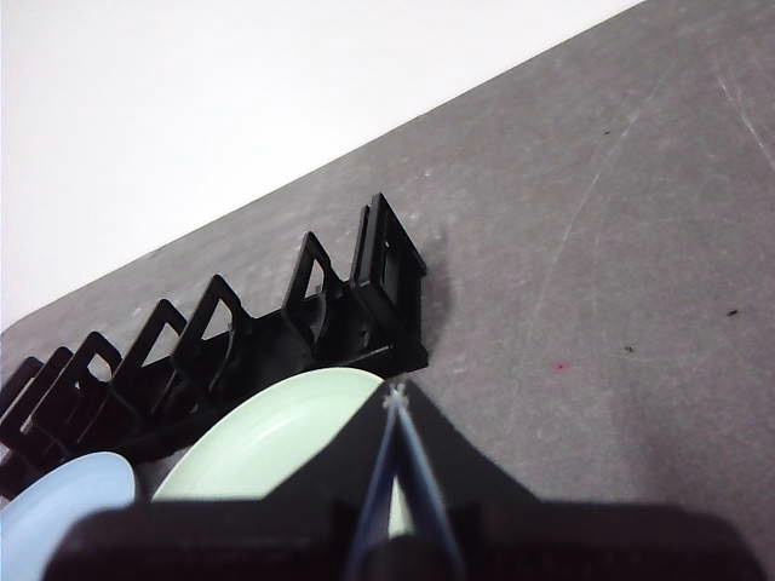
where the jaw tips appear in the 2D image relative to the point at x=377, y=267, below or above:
below
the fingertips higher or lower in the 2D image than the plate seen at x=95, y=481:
higher
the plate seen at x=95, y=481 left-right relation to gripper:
left
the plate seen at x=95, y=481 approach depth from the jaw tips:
22.6 centimeters
